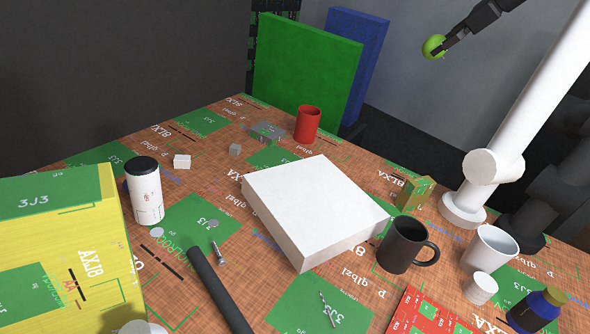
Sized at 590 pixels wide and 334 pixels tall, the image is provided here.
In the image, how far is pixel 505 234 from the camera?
23.41 inches

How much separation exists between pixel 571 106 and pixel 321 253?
2.040 feet

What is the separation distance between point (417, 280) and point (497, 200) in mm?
1713

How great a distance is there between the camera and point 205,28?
0.841m

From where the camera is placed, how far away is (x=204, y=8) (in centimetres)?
80.7

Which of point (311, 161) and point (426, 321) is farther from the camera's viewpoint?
point (311, 161)

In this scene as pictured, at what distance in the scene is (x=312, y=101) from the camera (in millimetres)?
1830

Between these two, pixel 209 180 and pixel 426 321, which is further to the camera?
pixel 209 180

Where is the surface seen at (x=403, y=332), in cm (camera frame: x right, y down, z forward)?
(17.4, 26.4, 47.6)

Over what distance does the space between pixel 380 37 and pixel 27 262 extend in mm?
2617

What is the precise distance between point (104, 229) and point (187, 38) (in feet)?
2.262

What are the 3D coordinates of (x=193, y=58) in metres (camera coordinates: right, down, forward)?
(-0.292, -0.310, 0.853)

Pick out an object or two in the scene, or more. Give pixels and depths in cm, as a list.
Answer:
- cylinder [479,288]: 54.2 cm
- cube [234,149]: 78.3 cm
- block [181,161]: 70.5 cm
- bolt [219,257]: 53.4 cm

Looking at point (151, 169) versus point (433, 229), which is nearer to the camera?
point (151, 169)

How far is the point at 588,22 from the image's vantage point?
1.570ft

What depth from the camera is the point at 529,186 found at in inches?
25.34

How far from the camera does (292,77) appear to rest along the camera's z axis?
6.019 ft

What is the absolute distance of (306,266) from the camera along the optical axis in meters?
0.540
